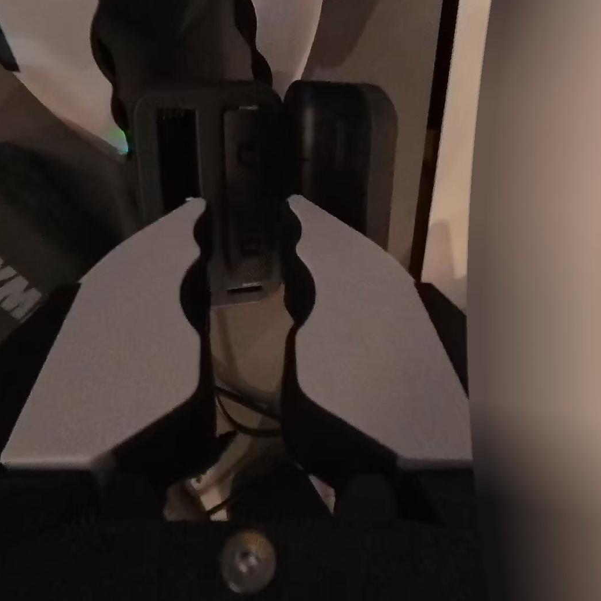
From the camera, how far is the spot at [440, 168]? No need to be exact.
About 10 inches.
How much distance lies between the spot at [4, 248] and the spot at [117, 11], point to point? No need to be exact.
About 4 inches.
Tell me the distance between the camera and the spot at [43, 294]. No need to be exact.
About 5 inches.
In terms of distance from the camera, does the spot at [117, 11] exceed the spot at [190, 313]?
Yes.
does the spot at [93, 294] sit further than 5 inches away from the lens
No.
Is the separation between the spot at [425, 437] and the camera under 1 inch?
No.
